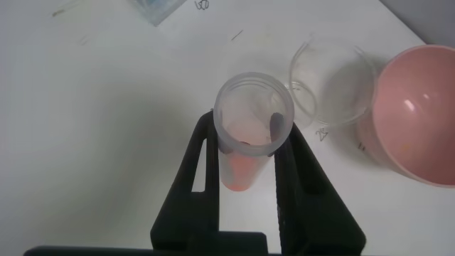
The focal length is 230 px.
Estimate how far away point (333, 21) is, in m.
0.321
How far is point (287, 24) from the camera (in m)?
0.315
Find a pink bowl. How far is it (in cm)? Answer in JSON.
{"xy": [407, 129], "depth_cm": 29.3}
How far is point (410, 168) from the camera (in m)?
0.277
